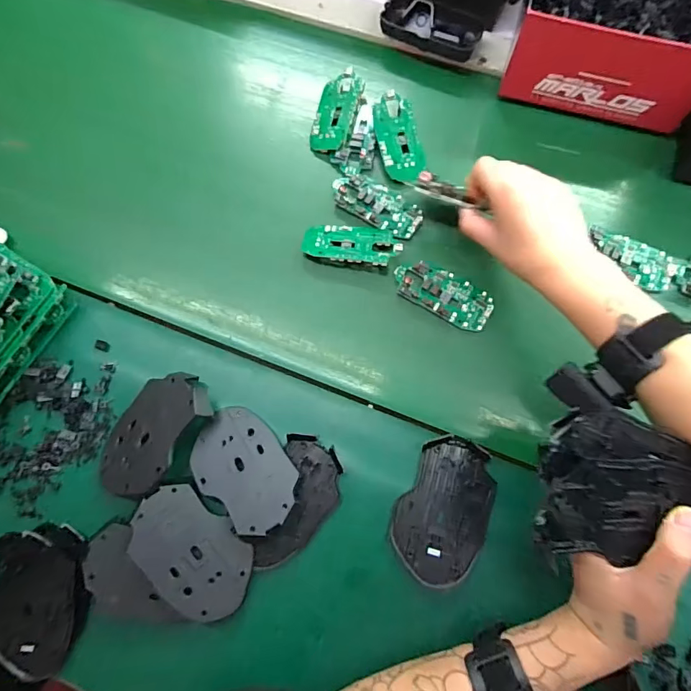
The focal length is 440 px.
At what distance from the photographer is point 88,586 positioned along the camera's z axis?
1.150 ft

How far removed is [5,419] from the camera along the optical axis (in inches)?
16.00

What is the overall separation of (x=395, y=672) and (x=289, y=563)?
0.110 m

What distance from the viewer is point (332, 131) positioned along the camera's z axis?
0.471 metres

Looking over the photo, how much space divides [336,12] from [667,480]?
0.583 meters

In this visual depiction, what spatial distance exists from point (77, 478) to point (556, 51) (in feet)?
1.967

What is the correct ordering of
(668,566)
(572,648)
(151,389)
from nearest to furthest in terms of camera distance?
(668,566)
(572,648)
(151,389)

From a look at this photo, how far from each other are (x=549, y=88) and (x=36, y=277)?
54.0cm

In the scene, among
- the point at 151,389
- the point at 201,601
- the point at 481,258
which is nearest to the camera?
the point at 201,601

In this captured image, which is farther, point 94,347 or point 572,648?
point 94,347

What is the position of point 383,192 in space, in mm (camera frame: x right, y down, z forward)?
(40, -160, 456)

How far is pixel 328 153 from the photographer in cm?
47.5

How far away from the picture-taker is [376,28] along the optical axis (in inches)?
19.97

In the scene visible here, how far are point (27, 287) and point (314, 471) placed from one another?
0.310 m

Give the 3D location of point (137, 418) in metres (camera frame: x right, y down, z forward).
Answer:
(-0.186, 0.065, 0.389)

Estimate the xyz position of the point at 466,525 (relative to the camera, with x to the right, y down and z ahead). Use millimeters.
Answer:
(102, 151, 367)

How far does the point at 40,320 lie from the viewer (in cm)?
41.2

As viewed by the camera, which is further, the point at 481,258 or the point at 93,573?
the point at 481,258

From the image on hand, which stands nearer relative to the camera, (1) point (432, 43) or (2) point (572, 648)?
(2) point (572, 648)

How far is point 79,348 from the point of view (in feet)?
1.376

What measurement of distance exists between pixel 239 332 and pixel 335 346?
95mm

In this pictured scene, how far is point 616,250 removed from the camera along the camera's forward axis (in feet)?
1.404

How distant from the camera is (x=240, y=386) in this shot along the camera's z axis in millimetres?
400
